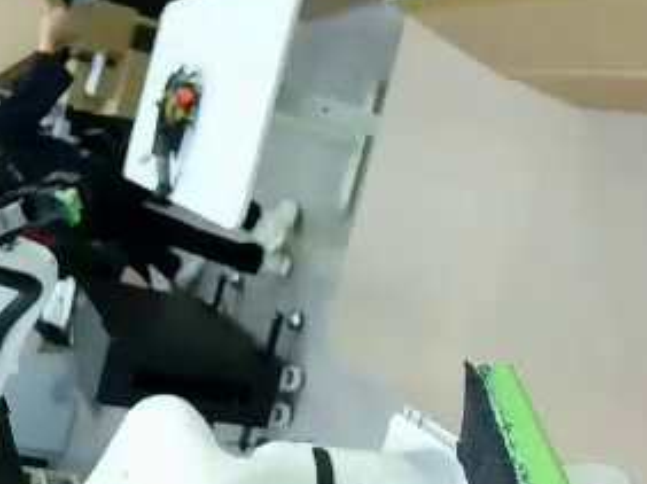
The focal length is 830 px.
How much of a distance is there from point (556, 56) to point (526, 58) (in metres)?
0.040

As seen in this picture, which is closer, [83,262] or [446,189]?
[446,189]

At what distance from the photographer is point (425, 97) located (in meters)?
0.998

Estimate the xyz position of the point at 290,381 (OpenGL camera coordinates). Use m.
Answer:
(-0.114, -0.504, -2.986)

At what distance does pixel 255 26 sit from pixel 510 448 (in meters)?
1.767

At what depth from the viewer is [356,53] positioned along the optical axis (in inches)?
116.64

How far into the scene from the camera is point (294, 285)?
3122 millimetres

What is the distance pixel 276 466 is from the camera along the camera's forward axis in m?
0.892

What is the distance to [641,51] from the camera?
51.1 cm

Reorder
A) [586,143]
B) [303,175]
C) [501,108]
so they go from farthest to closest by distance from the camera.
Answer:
[303,175] > [501,108] > [586,143]

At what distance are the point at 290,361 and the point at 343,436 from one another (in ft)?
1.660

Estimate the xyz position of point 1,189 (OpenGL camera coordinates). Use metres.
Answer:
(-0.297, 0.048, -0.732)

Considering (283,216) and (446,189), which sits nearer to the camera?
(446,189)

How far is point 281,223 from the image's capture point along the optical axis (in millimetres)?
3331

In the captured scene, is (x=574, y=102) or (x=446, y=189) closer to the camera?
(x=574, y=102)

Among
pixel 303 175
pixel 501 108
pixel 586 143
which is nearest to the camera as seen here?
pixel 586 143

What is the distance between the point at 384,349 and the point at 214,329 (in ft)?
7.501

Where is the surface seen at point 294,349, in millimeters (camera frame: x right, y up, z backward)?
(-99, -390, -3015)

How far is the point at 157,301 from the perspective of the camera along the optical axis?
3.319 m

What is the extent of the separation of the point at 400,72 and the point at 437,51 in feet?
0.258

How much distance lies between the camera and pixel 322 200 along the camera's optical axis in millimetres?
3066

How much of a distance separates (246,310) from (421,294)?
2.563 m

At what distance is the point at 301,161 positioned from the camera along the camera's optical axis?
3296 millimetres
